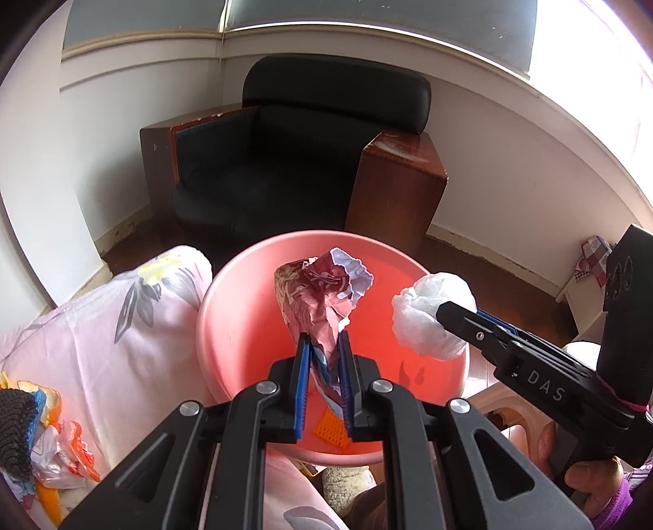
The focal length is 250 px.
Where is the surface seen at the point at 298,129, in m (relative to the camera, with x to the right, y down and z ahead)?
(-0.101, -0.571, 0.854)

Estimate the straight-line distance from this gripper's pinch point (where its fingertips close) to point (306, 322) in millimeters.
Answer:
17

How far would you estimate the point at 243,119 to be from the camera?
80.8 centimetres

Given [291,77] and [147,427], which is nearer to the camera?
[147,427]

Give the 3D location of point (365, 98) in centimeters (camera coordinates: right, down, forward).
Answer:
(15.8, -68.4, 77.7)

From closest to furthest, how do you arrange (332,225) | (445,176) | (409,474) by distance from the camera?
(409,474) → (445,176) → (332,225)

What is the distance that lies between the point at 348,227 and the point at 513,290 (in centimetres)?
110.9

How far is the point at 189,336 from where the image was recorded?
0.185 m

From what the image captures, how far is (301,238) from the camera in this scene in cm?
25.8

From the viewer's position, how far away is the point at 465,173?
0.988 metres

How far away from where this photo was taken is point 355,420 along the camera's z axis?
0.067 m

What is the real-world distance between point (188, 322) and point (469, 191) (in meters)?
1.271

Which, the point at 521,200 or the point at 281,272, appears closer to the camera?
the point at 281,272

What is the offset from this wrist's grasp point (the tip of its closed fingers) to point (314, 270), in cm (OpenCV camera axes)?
(-0.5, -3.9, 1.0)

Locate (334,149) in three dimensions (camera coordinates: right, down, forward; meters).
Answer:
(0.035, -0.474, 0.854)

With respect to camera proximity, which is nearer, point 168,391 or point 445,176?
point 168,391

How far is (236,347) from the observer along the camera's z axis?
242mm

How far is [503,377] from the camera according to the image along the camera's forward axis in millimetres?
84

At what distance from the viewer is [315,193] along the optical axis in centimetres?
69.1

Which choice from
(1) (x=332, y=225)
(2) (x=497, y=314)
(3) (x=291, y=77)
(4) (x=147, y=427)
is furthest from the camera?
(2) (x=497, y=314)

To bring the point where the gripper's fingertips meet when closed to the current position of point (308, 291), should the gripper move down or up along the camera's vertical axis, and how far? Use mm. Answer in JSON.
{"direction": "up", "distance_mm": 27}

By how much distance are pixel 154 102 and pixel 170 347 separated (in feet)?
4.131

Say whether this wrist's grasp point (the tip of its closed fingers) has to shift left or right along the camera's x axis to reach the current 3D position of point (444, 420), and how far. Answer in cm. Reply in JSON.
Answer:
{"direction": "right", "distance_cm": 3.8}

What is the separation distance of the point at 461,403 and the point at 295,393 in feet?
0.183

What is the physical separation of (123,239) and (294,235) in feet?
3.833

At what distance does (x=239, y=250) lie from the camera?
645mm

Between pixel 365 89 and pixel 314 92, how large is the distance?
20.6 cm
